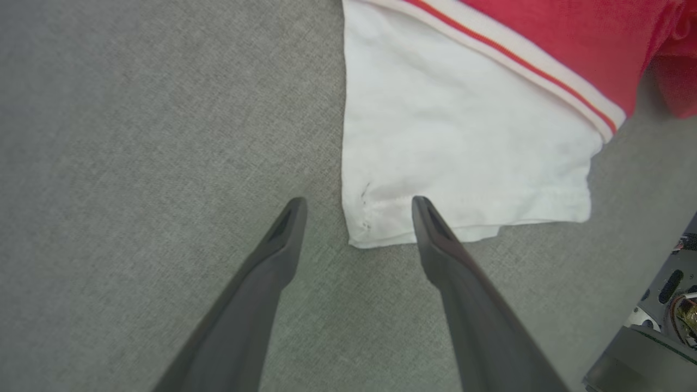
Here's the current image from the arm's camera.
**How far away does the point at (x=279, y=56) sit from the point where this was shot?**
0.132 m.

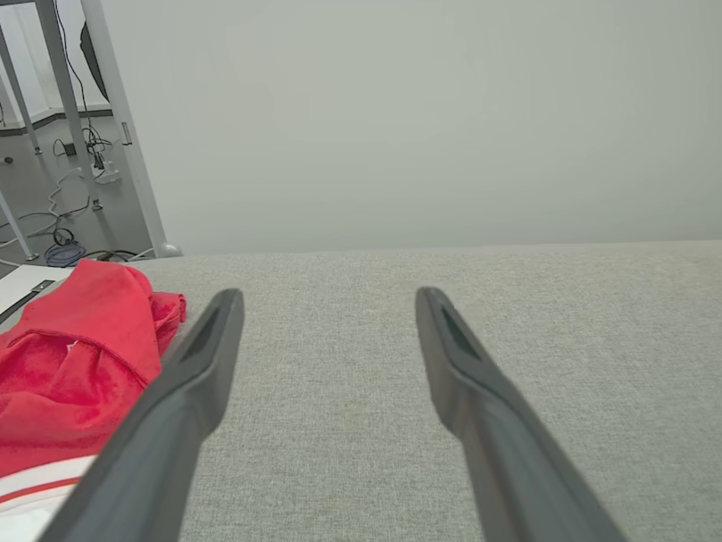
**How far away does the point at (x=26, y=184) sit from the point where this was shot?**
1.761 m.

